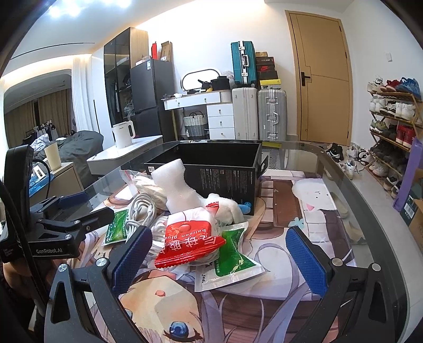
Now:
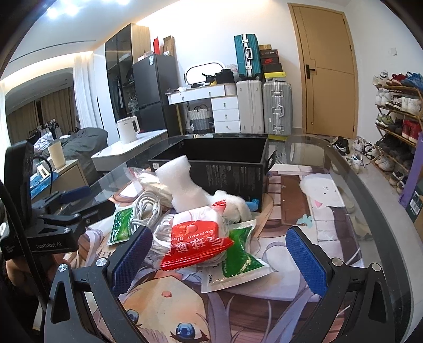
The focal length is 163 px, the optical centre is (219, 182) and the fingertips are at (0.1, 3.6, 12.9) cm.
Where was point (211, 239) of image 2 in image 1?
[204, 237]
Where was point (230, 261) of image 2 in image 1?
[222, 261]
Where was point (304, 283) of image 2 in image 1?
[297, 282]
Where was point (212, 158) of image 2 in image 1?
[206, 162]
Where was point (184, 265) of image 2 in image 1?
[178, 263]
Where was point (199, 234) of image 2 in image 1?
[193, 233]
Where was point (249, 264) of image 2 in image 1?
[242, 263]
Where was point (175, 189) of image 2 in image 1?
[169, 191]
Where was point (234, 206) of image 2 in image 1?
[227, 208]
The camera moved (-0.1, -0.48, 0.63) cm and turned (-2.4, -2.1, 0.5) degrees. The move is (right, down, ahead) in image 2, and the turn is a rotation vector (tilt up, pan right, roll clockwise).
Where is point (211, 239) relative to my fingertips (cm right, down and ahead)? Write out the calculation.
Same point in image 1: (204, 237)
Lens distortion: small
Without the rotation = (204, 237) rotated by (2.4, 2.1, -0.5) degrees = (211, 229)
Shift in y = 229 - 239 = -10 px
Pixels from centre = 229 - 182 = 47 px
Depth = (focal length * move down - pixels from centre * move ahead) / shift = (163 * (-0.48) - 47 * 0.63) / (-10) = (-78.24 - 29.61) / (-10) = -107.85 / (-10) = 10.8 cm
Right of the camera = (x - centre x) * depth / focal length = (211 - 219) * 10.8 / 163 = -0.5 cm
Down from the camera = (y - centre y) * depth / focal length = (239 - 182) * 10.8 / 163 = 3.8 cm
From the fingertips = (right, down, depth) - fingertips = (-0.5, 3.8, 10.8) - (0.1, 3.6, 12.9) = (-0.6, 0.2, -2.1) cm
If I closed now, would that point be between the fingertips? yes
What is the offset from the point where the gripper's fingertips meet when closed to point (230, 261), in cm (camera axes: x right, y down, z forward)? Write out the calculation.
Same point in image 1: (222, 261)
Lens distortion: small
Without the rotation = (222, 261) rotated by (2.4, 2.1, -0.5) degrees = (229, 253)
Shift in y = 253 - 261 = -8 px, too small to triangulate
Depth: about 14.2 cm
Right of the camera: about 1.0 cm
Down from the camera: about 7.5 cm
From the fingertips = (right, down, depth) - fingertips = (1.0, 7.5, 14.2) - (0.1, 3.6, 12.9) = (0.9, 3.9, 1.3) cm
If I closed now, would that point be between the fingertips? no
